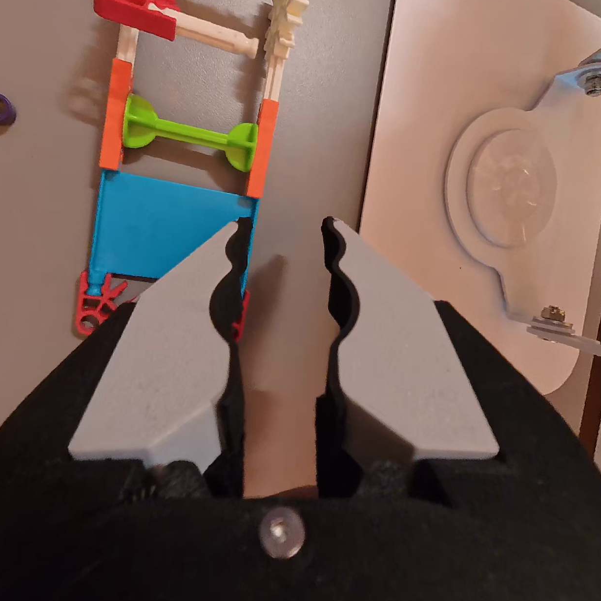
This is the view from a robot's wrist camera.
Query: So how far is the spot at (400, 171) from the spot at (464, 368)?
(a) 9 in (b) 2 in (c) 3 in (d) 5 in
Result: (d)
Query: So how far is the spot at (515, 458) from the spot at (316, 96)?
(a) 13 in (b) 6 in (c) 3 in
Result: (b)
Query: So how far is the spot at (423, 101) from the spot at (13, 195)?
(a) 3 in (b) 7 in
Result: (b)
